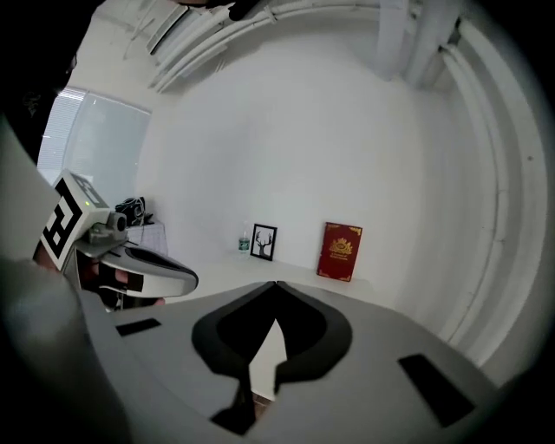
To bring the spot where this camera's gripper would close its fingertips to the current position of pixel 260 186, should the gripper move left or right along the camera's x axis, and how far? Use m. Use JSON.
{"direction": "left", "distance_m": 0.099}

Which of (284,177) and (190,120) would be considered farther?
(190,120)

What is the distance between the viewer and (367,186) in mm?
566

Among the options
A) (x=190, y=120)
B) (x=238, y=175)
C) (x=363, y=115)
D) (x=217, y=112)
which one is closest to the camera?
(x=363, y=115)

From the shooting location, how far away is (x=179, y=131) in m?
1.22

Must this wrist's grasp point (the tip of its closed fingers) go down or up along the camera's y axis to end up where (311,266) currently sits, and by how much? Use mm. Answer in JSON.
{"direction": "down", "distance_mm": 210}

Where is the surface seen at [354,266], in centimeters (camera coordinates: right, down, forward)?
(37.1, 22.9, 55.8)

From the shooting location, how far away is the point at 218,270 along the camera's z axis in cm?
58.9

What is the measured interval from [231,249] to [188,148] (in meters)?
1.18

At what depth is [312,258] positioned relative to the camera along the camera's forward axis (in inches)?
26.95

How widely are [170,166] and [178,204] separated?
1.869ft

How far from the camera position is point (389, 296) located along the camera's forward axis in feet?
1.66

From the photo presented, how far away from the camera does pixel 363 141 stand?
21.93 inches

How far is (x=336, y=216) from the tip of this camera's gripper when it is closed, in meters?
0.61

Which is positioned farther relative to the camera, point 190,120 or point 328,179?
point 190,120

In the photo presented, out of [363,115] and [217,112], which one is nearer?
[363,115]

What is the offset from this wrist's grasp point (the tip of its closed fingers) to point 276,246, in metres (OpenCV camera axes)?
(0.000, 0.112, 0.667)

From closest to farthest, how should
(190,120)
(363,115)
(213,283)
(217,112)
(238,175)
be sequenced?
(213,283), (363,115), (238,175), (217,112), (190,120)

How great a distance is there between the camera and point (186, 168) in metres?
1.16

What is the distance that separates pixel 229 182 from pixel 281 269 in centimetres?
69.4

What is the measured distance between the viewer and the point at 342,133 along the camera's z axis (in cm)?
60.0

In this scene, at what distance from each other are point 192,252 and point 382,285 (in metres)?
1.50

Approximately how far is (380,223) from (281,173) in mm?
599

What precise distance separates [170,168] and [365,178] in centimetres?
199.9

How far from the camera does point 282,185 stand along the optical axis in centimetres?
75.0

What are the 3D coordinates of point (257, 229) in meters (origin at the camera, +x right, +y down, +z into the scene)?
(-0.121, 0.063, 0.806)

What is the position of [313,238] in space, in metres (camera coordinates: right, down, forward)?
(0.194, 0.106, 0.684)
